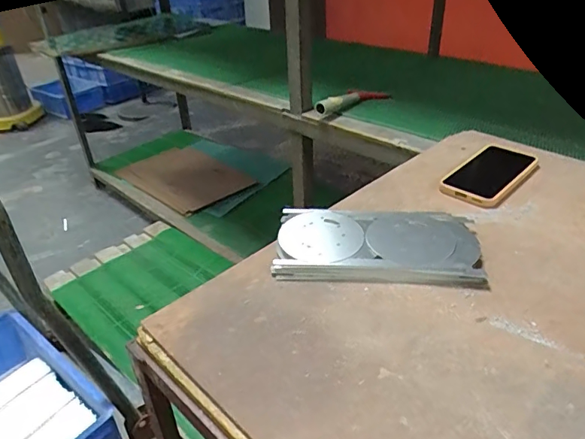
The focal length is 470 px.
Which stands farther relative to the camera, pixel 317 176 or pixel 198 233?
pixel 198 233

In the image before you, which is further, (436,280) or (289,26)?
(289,26)

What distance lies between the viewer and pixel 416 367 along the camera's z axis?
0.399m

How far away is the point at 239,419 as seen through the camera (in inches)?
14.34

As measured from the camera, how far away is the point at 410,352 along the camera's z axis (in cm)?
41.2

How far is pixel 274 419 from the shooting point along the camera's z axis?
14.19 inches

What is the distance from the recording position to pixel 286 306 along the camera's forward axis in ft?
1.527

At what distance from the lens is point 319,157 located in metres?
1.061

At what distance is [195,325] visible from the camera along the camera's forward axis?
453 mm

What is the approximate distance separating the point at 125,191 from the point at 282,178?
76.9 centimetres

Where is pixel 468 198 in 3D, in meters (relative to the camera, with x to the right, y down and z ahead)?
(0.228, -0.027, 0.605)

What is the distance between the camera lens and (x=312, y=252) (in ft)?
1.654

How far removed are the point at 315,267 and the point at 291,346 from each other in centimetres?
9.9

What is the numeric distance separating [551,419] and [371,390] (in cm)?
13.6

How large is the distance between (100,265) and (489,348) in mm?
1531

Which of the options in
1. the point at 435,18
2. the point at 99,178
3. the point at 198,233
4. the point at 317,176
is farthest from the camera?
the point at 99,178

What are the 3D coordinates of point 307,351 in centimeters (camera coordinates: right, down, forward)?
(1.4, 11.8, 41.8)

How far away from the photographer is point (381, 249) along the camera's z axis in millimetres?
507

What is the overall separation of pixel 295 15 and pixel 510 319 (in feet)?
2.312

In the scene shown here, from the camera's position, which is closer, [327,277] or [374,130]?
[327,277]

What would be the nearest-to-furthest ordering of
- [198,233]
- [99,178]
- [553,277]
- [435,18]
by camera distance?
[553,277] → [435,18] → [198,233] → [99,178]

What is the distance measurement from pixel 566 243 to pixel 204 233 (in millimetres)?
1598

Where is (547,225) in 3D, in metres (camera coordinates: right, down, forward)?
(0.307, 0.008, 0.561)
